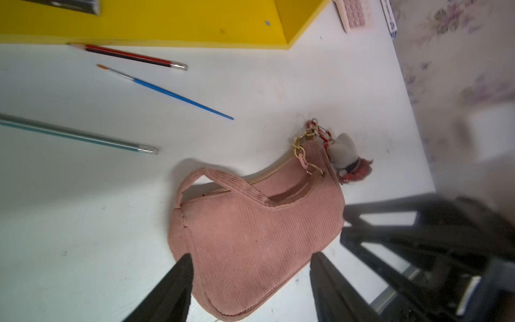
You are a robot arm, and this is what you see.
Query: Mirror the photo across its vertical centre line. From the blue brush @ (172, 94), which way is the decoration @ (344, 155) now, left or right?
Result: left
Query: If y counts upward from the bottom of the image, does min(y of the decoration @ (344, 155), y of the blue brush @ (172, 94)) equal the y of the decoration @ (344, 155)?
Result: yes
